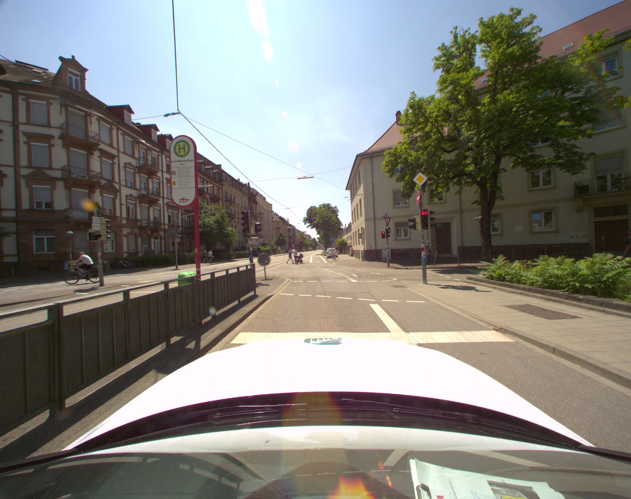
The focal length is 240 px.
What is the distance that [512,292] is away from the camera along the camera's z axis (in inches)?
277

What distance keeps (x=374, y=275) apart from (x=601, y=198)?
15.7 metres

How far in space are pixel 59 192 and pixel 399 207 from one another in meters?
30.3

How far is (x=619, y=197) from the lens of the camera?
14467mm

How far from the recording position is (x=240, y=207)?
61.9 meters

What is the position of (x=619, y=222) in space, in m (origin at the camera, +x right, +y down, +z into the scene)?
(18.63, -1.58, 14.67)

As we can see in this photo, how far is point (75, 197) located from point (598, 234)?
41.0 metres

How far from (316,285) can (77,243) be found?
82.8 feet

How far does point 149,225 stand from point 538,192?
3941 cm

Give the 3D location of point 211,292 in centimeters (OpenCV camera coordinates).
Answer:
(-226, 91, 495)

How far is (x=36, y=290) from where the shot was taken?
11.3 metres

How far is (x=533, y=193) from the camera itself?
56.1ft

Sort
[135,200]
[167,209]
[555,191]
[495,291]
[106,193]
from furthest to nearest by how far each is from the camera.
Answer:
1. [167,209]
2. [135,200]
3. [106,193]
4. [555,191]
5. [495,291]

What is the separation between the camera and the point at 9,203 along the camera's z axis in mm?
19571

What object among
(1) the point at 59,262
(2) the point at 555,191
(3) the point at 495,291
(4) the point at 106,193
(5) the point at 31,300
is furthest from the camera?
(4) the point at 106,193

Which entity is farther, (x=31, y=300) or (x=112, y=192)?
(x=112, y=192)

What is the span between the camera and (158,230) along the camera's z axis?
98.3ft

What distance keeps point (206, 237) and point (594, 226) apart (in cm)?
4022

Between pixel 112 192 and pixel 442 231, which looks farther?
pixel 112 192

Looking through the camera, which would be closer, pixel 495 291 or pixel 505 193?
pixel 495 291

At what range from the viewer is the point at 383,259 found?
22317 millimetres

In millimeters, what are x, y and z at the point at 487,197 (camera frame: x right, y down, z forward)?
(11073, -3276, 15623)

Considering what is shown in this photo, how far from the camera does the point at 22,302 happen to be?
789 centimetres
